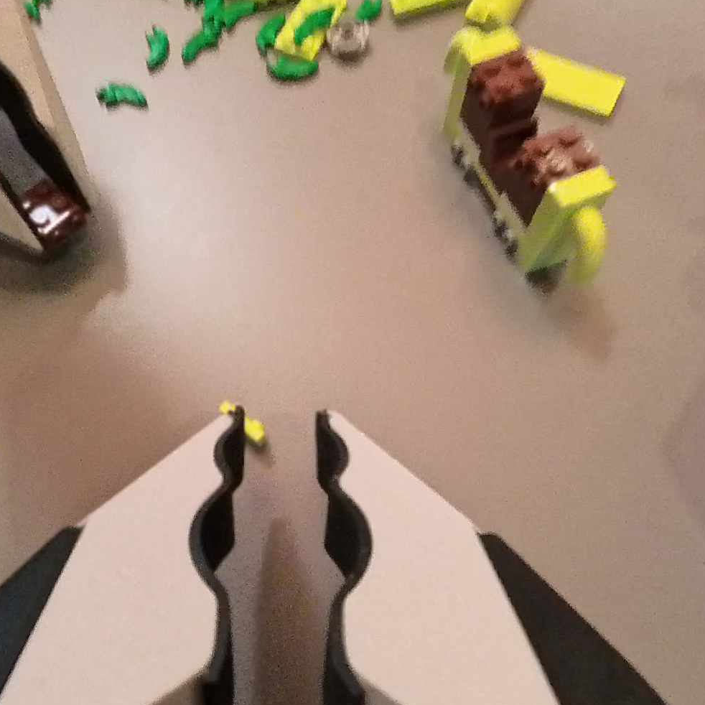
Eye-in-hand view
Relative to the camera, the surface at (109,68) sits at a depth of 0.241 meters.
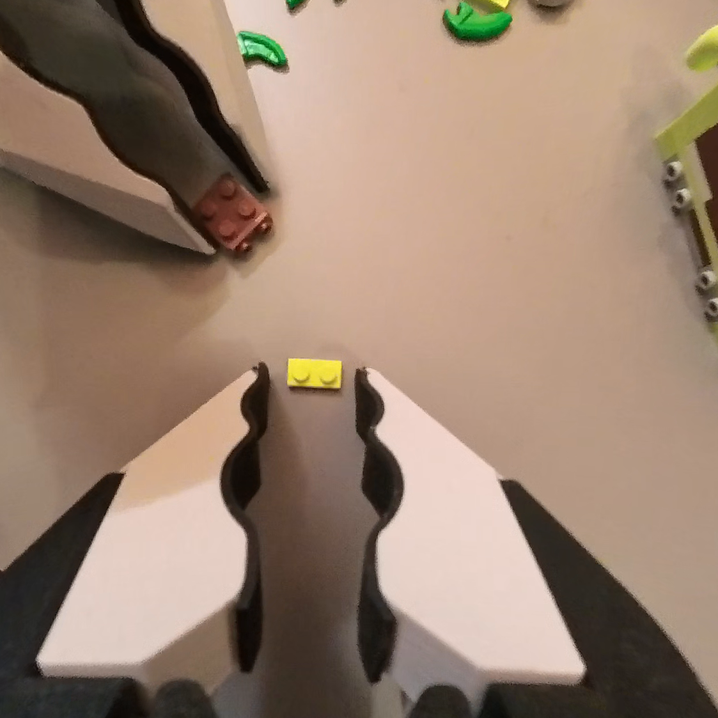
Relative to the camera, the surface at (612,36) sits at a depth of 0.169 meters.
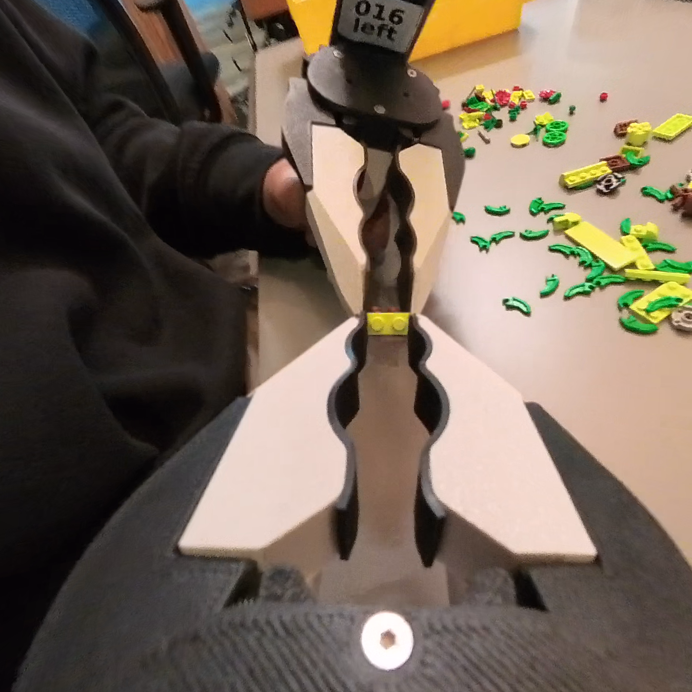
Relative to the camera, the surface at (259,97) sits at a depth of 0.582 meters.
